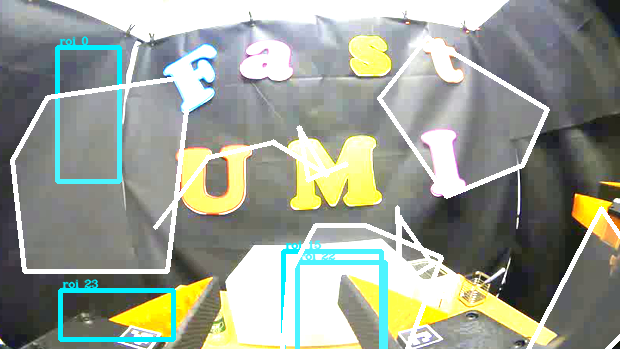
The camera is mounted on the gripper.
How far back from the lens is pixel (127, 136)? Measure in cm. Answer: ~80.1 centimeters
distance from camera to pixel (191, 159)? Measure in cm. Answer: ~85.1 centimeters
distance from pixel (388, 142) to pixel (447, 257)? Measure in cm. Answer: ~58.0 centimeters
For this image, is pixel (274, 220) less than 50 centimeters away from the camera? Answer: no
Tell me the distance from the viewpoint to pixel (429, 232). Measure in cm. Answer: ~85.5 centimeters
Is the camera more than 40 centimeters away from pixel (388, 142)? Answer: yes
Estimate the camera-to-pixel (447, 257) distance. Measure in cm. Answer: ~84.4 centimeters
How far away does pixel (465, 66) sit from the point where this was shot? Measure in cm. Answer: ~93.2 centimeters
